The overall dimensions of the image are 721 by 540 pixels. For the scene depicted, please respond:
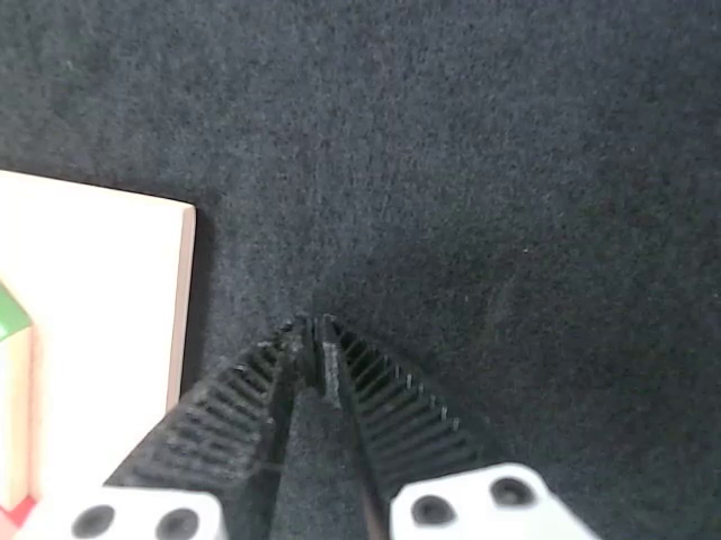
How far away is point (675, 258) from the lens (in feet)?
0.38

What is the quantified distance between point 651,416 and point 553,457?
0.083 feet

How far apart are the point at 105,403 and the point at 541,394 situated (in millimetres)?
107

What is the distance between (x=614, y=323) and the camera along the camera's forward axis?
121 millimetres

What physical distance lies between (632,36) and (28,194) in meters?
0.14

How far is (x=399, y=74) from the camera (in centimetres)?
11.1

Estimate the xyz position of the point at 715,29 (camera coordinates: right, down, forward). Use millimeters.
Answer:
(76, -49, 107)

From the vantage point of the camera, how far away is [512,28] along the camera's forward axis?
10.9 centimetres

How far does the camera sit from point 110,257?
0.12m

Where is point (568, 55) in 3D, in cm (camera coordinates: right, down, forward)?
(4.5, -4.4, 10.9)

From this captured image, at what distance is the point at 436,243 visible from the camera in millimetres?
118

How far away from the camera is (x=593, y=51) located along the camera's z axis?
0.11m

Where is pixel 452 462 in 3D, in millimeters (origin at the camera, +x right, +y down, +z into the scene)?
(16, 32, 83)

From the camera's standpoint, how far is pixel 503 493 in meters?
0.08

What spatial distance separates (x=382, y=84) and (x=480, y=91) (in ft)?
0.07

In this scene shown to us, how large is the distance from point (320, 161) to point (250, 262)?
0.03 metres

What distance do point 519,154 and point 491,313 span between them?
0.121 ft

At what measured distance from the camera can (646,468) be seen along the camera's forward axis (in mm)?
128
